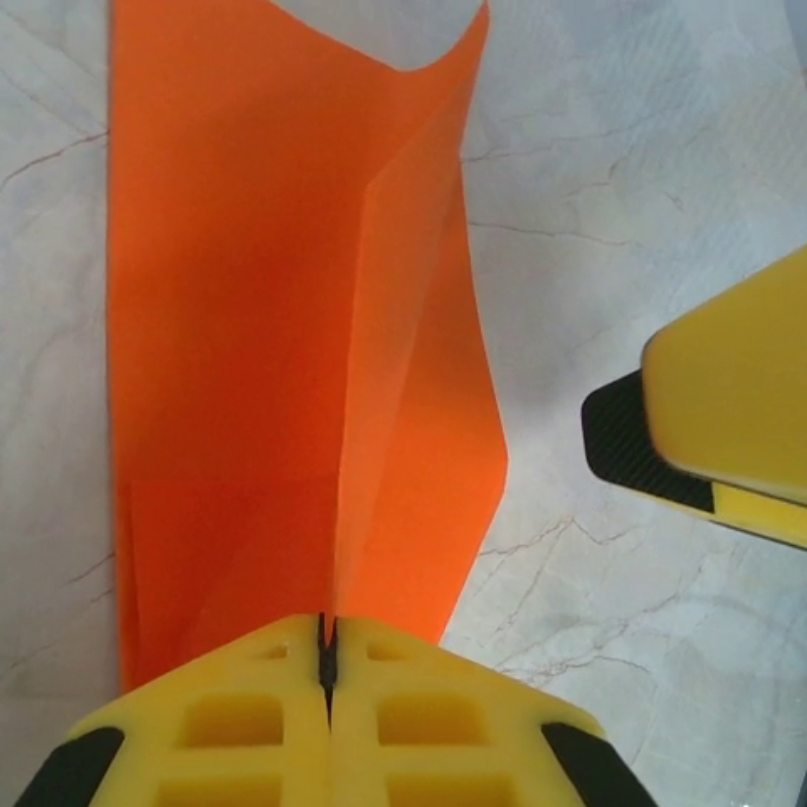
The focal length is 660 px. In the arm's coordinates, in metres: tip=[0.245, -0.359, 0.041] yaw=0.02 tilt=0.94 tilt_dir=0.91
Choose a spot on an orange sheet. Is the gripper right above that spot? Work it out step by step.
Orange sheet: pixel (308, 446)
Where the gripper would land: (240, 641)
Error right in the image: about 0.013 m
Error up in the image: about 0.034 m
Image right, in the arm's axes = (cos(yaw), sin(yaw)) = (cos(0.02), sin(0.02)) = (1.000, 0.020)
Image up, in the arm's axes = (-sin(yaw), cos(yaw)) = (-0.020, 1.000)
Move = error right * image right + error up * image up = 0.013 * (1.000, 0.020) + 0.034 * (-0.020, 1.000) = (0.012, 0.034) m
Goal = tip + move = (0.245, -0.359) + (0.012, 0.034) = (0.257, -0.325) m
Distance to move = sqrt(0.012^2 + 0.034^2) = 0.036 m
Lined up (within 0.02 m)? 0.036 >= 0.02, so no
